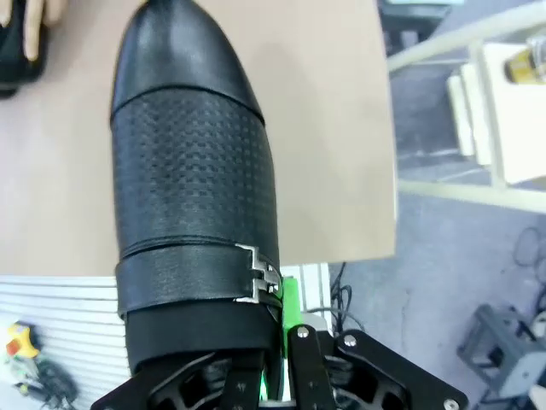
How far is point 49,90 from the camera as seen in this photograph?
1.081 feet

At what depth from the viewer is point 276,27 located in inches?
11.90

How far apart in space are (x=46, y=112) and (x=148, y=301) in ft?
1.32

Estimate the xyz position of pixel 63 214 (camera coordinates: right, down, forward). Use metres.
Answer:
(-0.297, 0.006, 0.371)

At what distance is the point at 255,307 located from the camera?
0.11 meters

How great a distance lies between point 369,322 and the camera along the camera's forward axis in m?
1.36

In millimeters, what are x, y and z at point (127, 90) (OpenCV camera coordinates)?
(-66, -54, 122)

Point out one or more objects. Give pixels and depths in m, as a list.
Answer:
- black shoe (192,196): 0.112 m

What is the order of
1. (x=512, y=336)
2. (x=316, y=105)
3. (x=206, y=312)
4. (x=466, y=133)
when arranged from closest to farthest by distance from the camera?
(x=206, y=312) < (x=316, y=105) < (x=466, y=133) < (x=512, y=336)

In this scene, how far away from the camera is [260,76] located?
12.49 inches

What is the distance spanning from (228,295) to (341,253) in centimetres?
27.7

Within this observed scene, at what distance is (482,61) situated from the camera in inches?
19.61

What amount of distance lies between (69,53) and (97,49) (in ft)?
0.17

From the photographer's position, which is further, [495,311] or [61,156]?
[495,311]

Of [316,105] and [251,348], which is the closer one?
[251,348]

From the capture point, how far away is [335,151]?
1.092 ft

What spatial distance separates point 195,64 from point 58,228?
38.9 cm

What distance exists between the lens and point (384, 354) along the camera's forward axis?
9.0 centimetres
